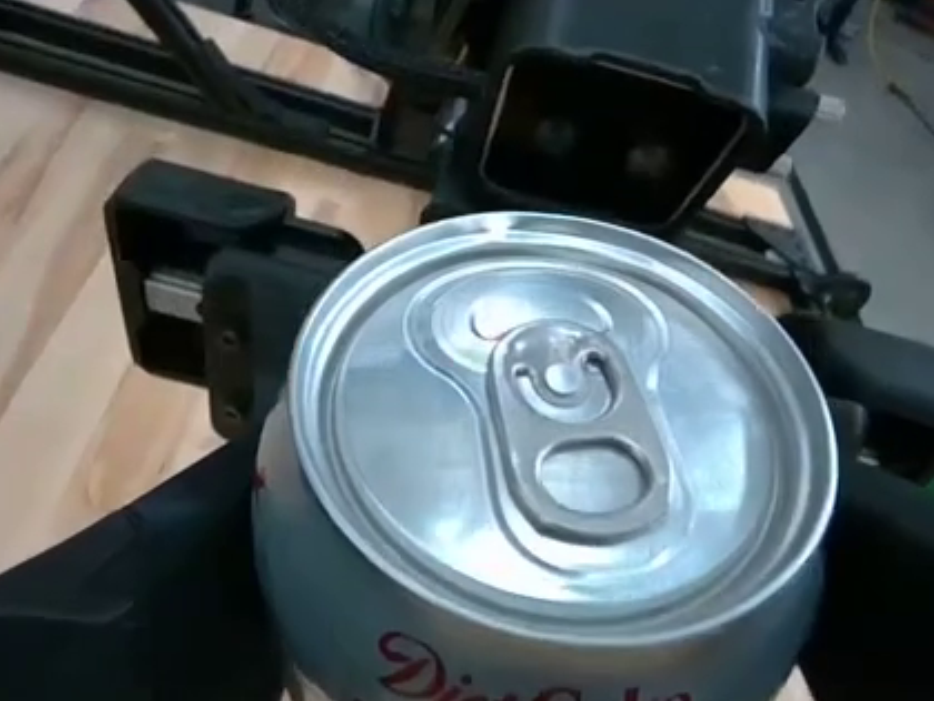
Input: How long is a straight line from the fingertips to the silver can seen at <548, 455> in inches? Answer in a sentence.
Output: I estimate 1.6 inches.
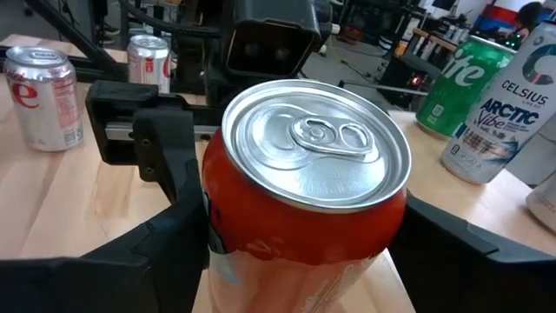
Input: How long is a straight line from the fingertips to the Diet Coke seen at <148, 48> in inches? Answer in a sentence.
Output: I estimate 16.7 inches.
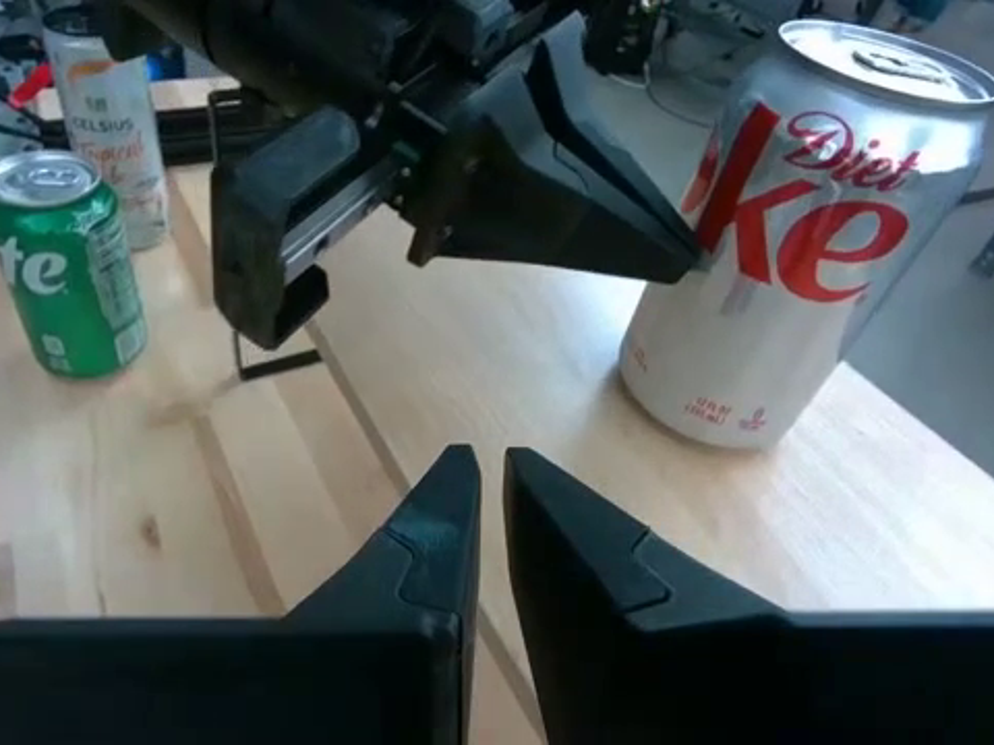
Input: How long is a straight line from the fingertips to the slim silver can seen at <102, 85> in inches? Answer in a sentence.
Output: I estimate 17.0 inches.
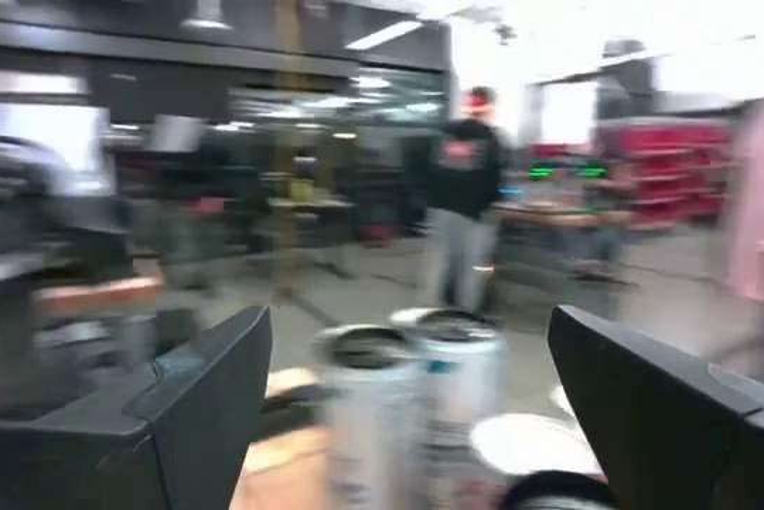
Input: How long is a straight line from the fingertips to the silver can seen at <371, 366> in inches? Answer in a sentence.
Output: I estimate 5.2 inches.
